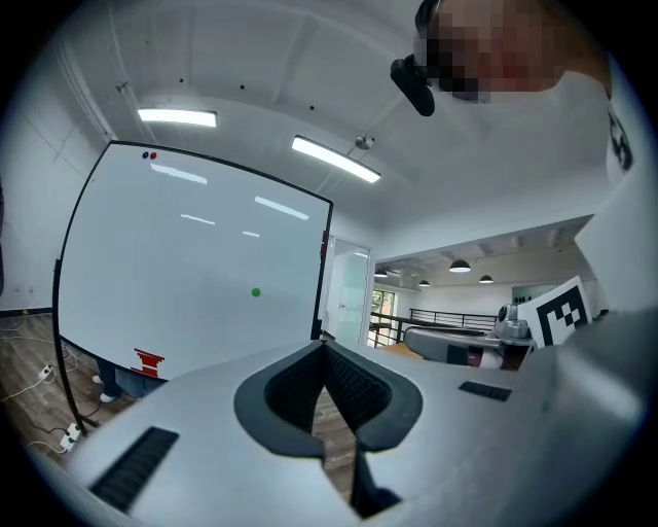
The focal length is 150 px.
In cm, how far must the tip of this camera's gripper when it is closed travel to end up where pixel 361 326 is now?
340.3

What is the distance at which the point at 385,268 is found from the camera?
438.0 cm

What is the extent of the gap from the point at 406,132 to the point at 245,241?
265.2 cm

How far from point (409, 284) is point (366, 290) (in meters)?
2.15

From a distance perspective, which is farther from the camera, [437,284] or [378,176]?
[437,284]

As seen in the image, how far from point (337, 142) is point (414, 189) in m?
1.77

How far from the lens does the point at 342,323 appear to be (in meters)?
3.05

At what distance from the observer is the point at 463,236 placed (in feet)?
6.31

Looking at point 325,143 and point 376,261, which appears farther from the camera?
point 376,261

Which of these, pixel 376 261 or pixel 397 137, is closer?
pixel 397 137

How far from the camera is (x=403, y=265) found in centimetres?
414.1

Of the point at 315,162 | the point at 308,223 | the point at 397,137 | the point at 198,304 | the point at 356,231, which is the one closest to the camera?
the point at 198,304

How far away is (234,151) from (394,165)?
2.85 meters

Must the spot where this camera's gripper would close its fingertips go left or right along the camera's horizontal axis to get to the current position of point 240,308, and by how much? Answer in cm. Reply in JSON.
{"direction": "left", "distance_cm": 32.5}

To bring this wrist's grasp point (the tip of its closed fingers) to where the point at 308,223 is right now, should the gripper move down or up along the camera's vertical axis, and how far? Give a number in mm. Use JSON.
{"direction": "up", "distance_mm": 230}

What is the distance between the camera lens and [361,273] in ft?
10.91

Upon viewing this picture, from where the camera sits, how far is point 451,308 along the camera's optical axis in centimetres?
376.8

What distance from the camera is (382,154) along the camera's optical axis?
7.252 ft

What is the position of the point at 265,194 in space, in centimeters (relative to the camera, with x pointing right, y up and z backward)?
(-26.1, 28.8, -58.9)

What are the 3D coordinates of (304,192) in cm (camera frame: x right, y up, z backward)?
(-11.1, 32.8, -68.2)

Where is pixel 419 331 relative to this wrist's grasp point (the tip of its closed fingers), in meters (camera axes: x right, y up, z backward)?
(0.085, -0.017, -0.028)

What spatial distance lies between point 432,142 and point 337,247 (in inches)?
98.79

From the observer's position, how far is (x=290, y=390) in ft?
0.22

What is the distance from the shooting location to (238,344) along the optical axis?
0.48m

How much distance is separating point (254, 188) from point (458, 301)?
5.27m

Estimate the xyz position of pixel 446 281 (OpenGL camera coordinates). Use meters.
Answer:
(3.467, -0.535, -3.902)

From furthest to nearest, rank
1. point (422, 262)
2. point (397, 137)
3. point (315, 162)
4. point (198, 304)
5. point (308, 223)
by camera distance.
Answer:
point (422, 262) > point (315, 162) > point (397, 137) > point (308, 223) > point (198, 304)
